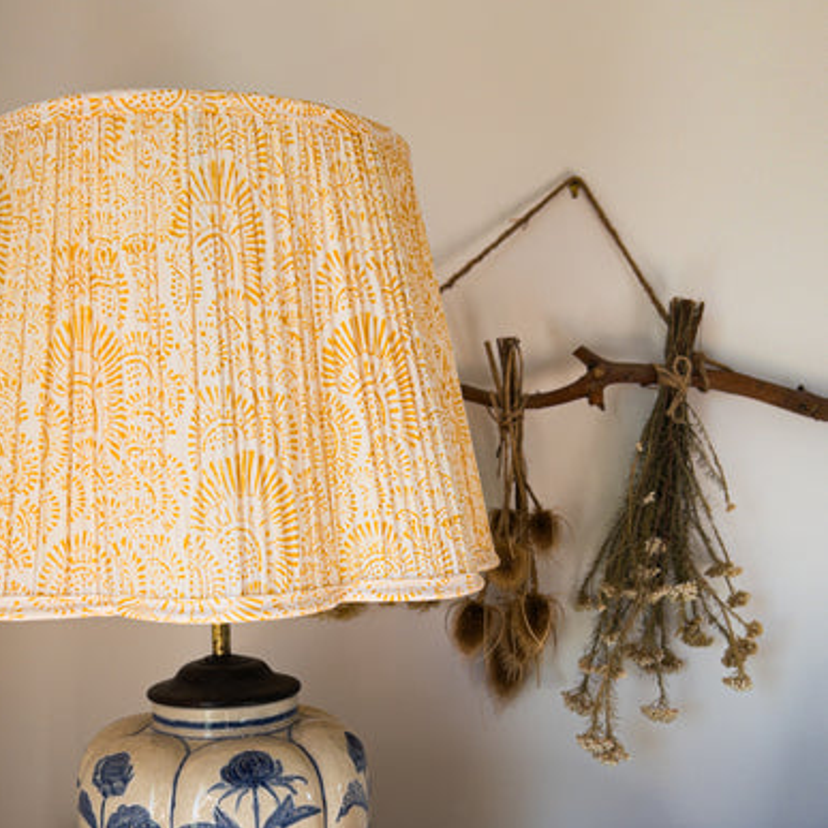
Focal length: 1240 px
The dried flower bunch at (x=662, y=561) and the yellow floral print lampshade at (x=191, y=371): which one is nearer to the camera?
the yellow floral print lampshade
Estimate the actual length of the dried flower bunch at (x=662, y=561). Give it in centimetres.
43.7 cm
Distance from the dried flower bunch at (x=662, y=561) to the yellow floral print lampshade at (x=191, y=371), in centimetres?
59.6 cm
